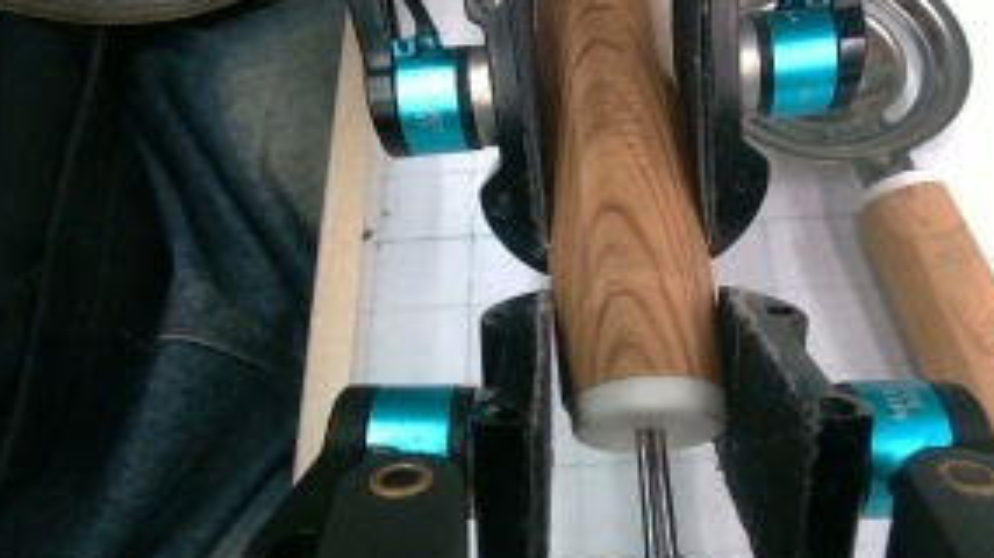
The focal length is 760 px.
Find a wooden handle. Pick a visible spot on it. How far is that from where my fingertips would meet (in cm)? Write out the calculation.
Where the fingertips would meet: at (619, 370), depth ≈ 11.2 cm
Wooden handle: at (626, 252), depth ≈ 9.9 cm
Forward = object depth - fingertip depth = 9.9 - 11.2 = -1.3 cm
Right of the fingertips ≈ 0.0 cm
Down from the fingertips ≈ -1.6 cm
Straight-line distance = sqrt(forward^2 + right^2 + down^2) = sqrt((-1.3)^2 + 0.0^2 + (-1.6)^2) = 2.1 cm
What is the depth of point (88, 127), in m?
0.271
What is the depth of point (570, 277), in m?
0.101
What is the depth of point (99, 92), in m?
0.284
